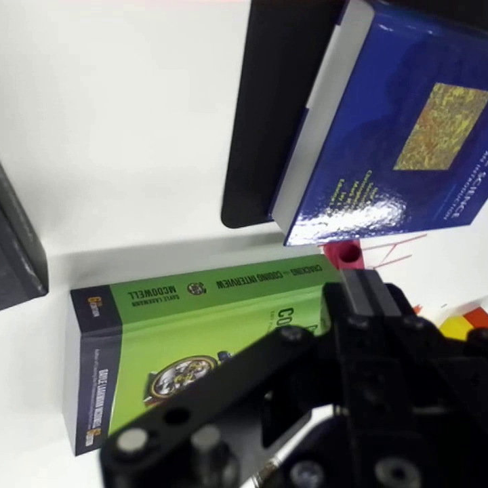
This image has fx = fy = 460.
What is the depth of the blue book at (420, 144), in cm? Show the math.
Actual span ≈ 18.4 cm
Endpoints: (389, 234), (461, 27)
Span in the image = sqrt((461 - 389)^2 + (234 - 27)^2) = 219 px
Depth = focal length * actual span / span in the image = 460 * 18.4 / 219 = 38.6 cm
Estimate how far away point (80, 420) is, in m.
0.40
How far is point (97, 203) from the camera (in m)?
0.32
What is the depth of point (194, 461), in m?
0.09
